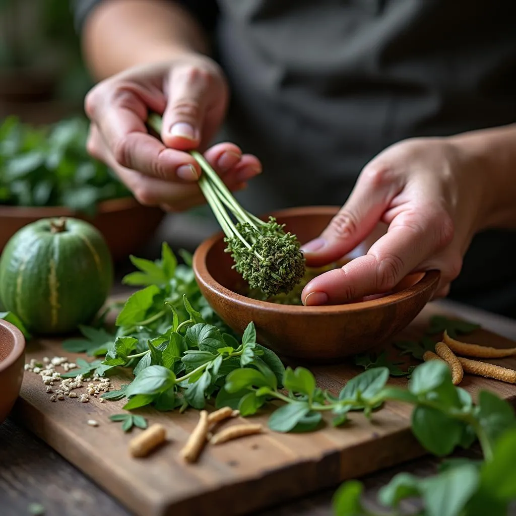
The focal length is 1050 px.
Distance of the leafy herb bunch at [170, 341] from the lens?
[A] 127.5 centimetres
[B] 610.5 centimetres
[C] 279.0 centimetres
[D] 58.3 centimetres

D

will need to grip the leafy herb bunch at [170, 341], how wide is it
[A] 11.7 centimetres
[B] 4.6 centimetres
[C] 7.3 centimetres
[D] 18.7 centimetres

A

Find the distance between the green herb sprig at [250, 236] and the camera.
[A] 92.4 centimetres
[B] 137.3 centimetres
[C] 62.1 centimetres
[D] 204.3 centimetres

C

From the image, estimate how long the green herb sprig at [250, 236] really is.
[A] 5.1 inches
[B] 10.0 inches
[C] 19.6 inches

A

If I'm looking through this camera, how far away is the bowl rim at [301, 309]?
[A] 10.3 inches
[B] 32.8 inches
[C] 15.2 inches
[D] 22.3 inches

D

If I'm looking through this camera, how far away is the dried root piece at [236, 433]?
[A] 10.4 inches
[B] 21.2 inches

B

